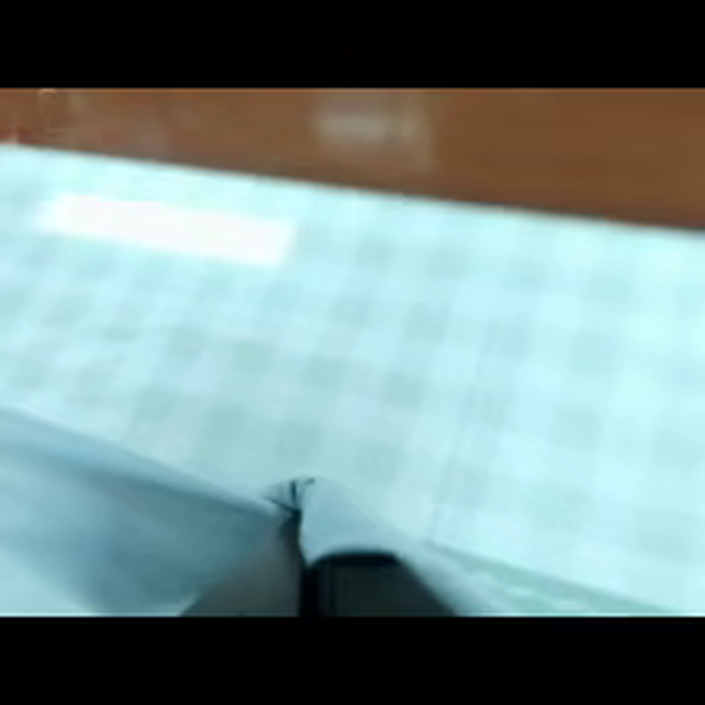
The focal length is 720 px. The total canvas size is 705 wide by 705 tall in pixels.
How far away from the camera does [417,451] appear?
2.091 ft

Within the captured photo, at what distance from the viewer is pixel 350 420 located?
66.4 centimetres

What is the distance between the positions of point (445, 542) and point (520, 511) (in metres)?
0.07

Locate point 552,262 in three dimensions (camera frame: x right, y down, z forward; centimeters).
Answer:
(23.8, -12.5, 69.9)

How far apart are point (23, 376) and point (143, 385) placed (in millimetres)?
138

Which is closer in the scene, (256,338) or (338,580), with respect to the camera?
(338,580)

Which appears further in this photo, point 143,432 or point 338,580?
point 143,432

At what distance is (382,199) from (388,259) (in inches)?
3.12

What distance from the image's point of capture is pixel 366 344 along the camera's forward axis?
27.43 inches

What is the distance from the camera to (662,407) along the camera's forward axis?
0.60 meters

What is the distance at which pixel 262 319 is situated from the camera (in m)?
0.74

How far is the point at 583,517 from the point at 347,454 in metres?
0.20

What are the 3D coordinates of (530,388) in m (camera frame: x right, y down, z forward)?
(0.199, -0.003, 0.640)

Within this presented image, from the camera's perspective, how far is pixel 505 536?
58.4 cm

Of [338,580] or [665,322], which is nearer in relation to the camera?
[338,580]

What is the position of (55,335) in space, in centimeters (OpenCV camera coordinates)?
(-27.2, -6.1, 78.1)

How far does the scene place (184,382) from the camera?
2.356ft

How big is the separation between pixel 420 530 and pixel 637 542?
0.17 meters

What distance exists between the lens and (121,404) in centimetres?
72.0

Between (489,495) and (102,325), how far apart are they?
0.44 metres

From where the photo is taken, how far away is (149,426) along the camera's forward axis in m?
0.70
